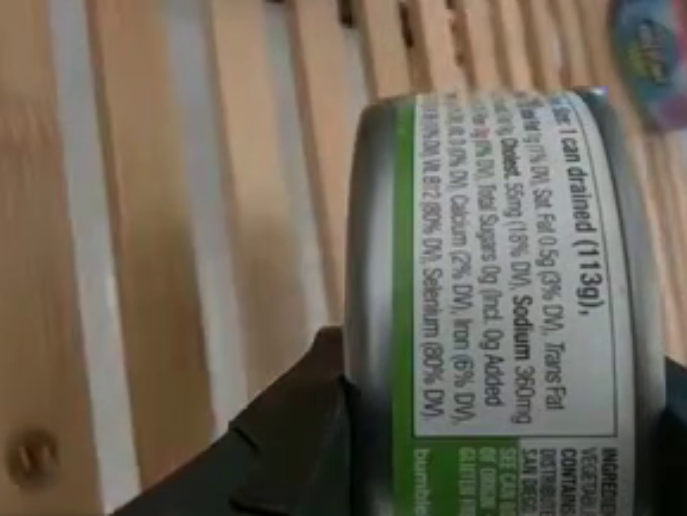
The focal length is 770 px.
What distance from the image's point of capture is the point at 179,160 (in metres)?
0.139

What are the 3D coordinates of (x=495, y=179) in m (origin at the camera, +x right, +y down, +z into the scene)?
(0.017, -0.009, 0.085)

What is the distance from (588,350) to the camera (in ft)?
0.254

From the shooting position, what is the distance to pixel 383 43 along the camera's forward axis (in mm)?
208

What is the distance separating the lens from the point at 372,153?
91mm

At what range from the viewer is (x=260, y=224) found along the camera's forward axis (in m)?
0.151

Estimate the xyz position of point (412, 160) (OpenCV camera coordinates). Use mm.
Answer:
(8, -11, 88)

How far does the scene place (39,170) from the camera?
11.9 cm

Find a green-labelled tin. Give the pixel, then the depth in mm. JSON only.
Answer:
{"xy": [507, 348], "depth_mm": 78}

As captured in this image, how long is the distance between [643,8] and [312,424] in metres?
0.317

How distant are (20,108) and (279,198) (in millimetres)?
54

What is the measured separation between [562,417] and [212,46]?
0.347 ft

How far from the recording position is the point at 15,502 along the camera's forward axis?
0.109 meters

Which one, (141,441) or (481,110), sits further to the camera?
(141,441)

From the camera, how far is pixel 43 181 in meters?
0.119

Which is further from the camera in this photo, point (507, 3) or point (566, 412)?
point (507, 3)

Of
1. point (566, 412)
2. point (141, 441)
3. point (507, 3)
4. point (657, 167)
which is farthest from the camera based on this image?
point (657, 167)

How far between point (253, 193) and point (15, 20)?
0.051 metres
